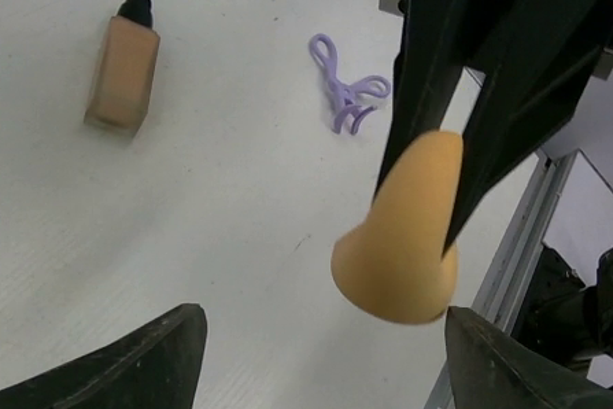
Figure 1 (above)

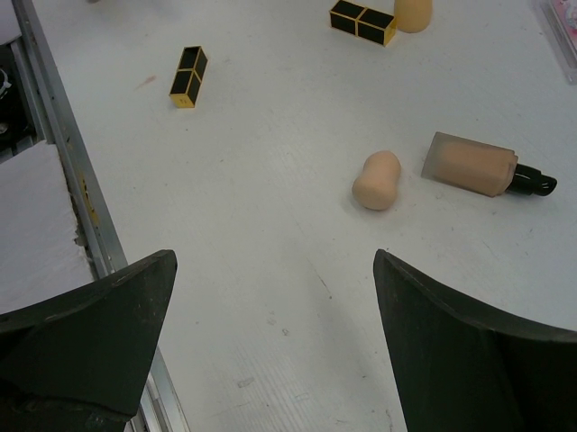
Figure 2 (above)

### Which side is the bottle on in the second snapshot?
right

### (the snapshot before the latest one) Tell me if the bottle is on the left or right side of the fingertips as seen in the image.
left

